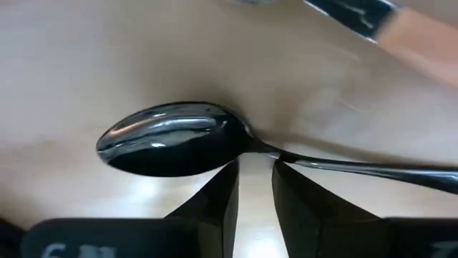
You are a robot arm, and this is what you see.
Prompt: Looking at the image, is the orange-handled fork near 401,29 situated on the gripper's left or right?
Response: right

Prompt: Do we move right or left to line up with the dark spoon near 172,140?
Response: left

